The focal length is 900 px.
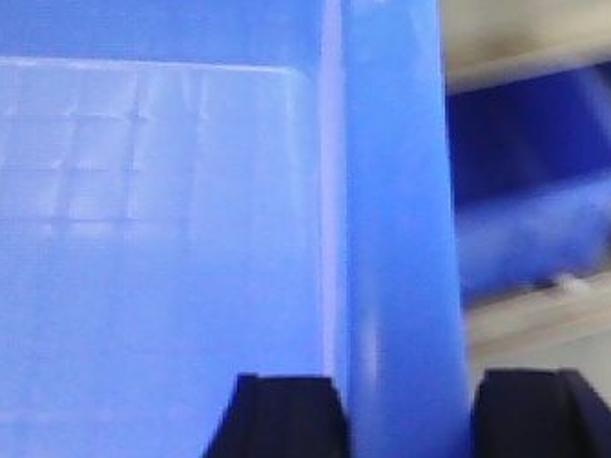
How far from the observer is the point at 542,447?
96 mm

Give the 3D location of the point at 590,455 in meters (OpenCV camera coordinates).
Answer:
(0.029, 0.023, 0.091)

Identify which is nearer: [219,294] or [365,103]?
[365,103]

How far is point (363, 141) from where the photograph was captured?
15.0 cm

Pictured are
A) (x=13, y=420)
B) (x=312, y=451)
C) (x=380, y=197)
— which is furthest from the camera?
(x=13, y=420)

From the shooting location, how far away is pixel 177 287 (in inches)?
11.83

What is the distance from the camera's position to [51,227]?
1.022 feet

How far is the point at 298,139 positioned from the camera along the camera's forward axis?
323 millimetres

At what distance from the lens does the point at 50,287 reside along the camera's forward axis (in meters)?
0.30

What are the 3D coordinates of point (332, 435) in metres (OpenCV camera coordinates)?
(0.003, 0.023, 0.102)

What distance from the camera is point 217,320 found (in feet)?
0.97

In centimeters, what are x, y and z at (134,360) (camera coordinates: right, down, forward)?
(-5.2, 4.0, 28.9)

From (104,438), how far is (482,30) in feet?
0.97

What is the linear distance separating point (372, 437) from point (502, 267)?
0.83 m

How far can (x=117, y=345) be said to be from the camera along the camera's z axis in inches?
11.48

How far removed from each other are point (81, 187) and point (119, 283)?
0.128ft

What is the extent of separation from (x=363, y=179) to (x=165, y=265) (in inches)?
6.64

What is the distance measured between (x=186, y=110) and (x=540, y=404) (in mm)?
247

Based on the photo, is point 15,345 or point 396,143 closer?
point 396,143

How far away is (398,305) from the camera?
13.0cm

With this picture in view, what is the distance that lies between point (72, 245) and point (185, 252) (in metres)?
0.04

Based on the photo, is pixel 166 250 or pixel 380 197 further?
pixel 166 250

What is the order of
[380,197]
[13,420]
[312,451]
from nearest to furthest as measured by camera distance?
1. [312,451]
2. [380,197]
3. [13,420]
